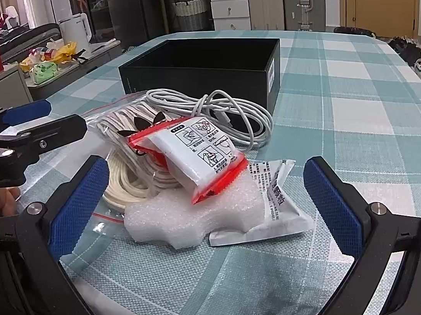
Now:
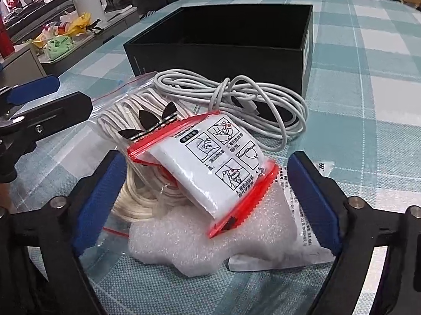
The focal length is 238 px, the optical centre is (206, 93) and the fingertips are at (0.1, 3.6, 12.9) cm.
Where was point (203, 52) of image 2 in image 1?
[187, 74]
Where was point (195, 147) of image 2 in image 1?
[182, 136]
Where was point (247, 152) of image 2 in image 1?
[222, 143]
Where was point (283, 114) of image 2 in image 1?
[253, 123]
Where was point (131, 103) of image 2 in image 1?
[127, 112]
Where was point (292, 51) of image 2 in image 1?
[258, 72]
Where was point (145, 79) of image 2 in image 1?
[136, 96]
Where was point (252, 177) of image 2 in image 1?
[226, 160]
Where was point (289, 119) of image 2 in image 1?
[258, 130]
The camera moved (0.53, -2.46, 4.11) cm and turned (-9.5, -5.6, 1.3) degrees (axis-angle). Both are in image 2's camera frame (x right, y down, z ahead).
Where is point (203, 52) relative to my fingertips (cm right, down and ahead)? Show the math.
Match in image 1: (187, 74)
Lens distortion: small
Without the rotation = (187, 74) rotated by (9.5, 5.6, -1.3) degrees = (209, 34)
Disparity in y = 34 - 52 = -18 px
Pixels from centre = 34 - 93 = -59 px
Depth = (focal length * move down - pixels from centre * move ahead) / disparity = (238 * (-2.46) - (-59) * 4.11) / (-18) = (-585.48 - (-242.49)) / (-18) = -342.99 / (-18) = 19.1 cm
Right of the camera = (x - centre x) * depth / focal length = (203 - 206) * 19.1 / 238 = -0.2 cm
Down from the camera = (y - centre y) * depth / focal length = (52 - 93) * 19.1 / 238 = -3.3 cm
Offset = (right, down, depth) - fingertips = (-0.2, -3.3, 19.1) - (0.1, 3.6, 12.9) = (-0.3, -6.9, 6.2) cm
Between the fingers? no
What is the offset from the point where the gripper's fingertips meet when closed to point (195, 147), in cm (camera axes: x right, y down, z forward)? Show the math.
Match in image 1: (182, 136)
Lens distortion: small
Without the rotation = (182, 136) rotated by (9.5, 5.6, -1.3) degrees = (206, 96)
Disparity in y = 96 - 147 = -51 px
Pixels from centre = 96 - 93 = 3 px
Depth = (focal length * move down - pixels from centre * move ahead) / disparity = (238 * (-2.46) - 3 * 4.11) / (-51) = (-585.48 - 12.33) / (-51) = -597.81 / (-51) = 11.7 cm
Right of the camera ≈ -0.6 cm
Down from the camera ≈ 2.8 cm
Offset = (right, down, depth) - fingertips = (-0.6, 2.8, 11.7) - (0.1, 3.6, 12.9) = (-0.7, -0.8, -1.2) cm
Between the fingers? maybe
